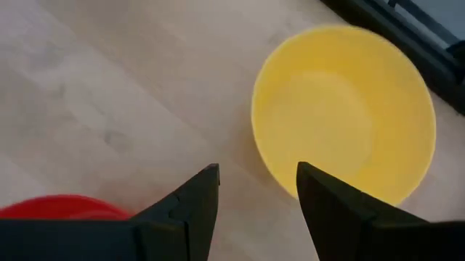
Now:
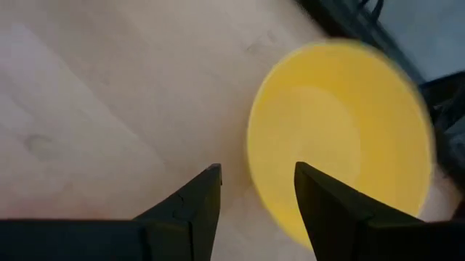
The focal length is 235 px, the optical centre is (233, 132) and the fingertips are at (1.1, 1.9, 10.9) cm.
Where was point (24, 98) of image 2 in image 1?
[98, 103]
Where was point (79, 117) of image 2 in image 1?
[140, 113]
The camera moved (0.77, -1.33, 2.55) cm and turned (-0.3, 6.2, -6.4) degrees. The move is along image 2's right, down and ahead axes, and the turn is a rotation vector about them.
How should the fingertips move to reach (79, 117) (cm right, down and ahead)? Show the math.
Same point in image 1: (140, 113)
Lens distortion: small
With the camera's turn undone = (140, 113) rotated by (0.3, -6.2, 6.4) degrees = (112, 99)
Shift in x = 112 - 79 = 33 px
Pixels from centre = 112 - 233 = -121 px
Depth = (focal length * move right - pixels from centre * move ahead) / shift = (235 * 0.77 - (-121) * 2.55) / 33 = (180.95 - (-308.55)) / 33 = 489.5 / 33 = 14.8 cm
Right of the camera = (x - centre x) * depth / focal length = (79 - 233) * 14.8 / 235 = -9.7 cm
Down from the camera = (y - centre y) * depth / focal length = (117 - 132) * 14.8 / 235 = -0.9 cm
From the fingertips = (right, down, depth) - fingertips = (-9.7, -0.9, 14.8) - (1.1, 1.9, 10.9) = (-10.8, -2.8, 3.9) cm
Would the fingertips close on that exact spot? no
